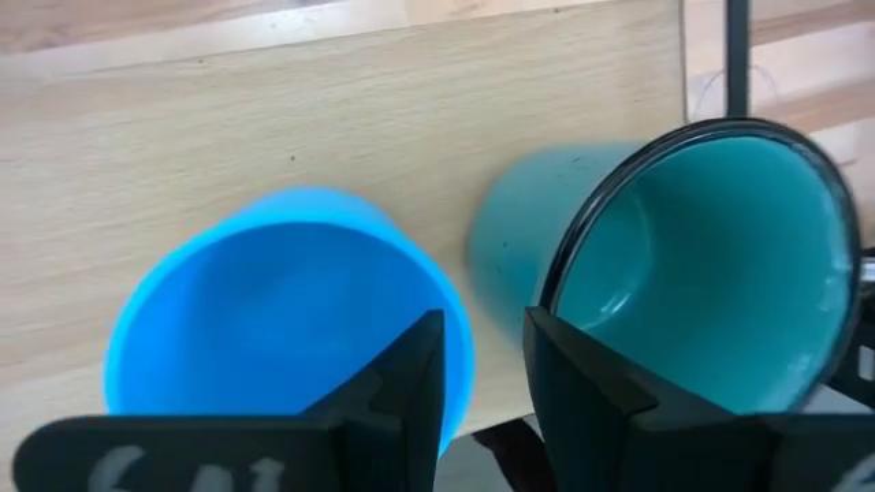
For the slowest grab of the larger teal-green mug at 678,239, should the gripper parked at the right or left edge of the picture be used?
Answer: left
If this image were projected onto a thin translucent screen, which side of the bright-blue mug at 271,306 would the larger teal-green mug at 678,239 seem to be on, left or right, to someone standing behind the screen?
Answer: left
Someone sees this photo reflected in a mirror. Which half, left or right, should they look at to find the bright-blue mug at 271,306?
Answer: right
